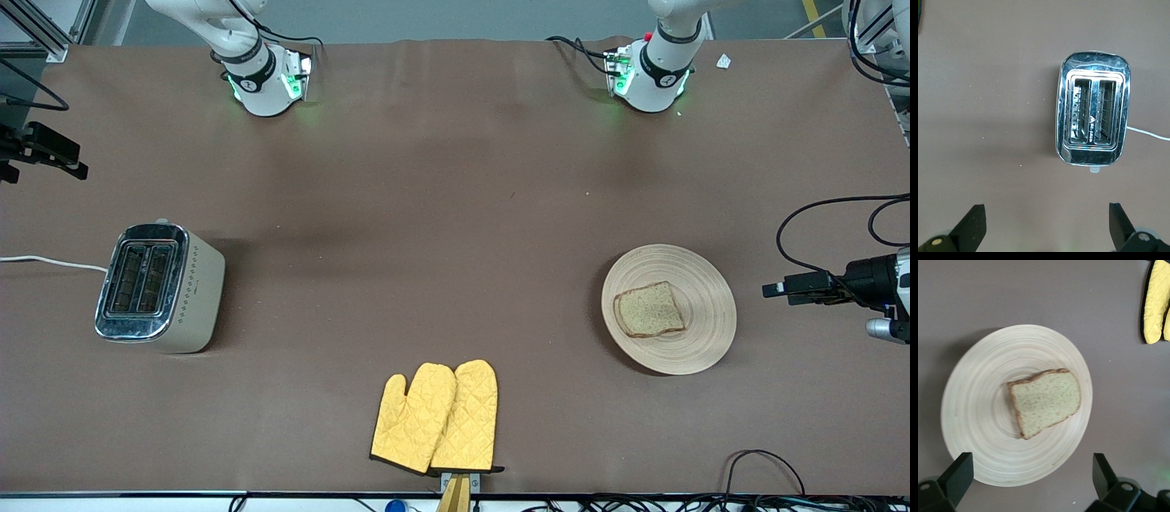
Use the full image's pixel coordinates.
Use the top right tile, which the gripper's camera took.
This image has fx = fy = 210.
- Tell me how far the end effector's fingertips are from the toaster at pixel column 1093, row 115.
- The gap is 30.9cm.
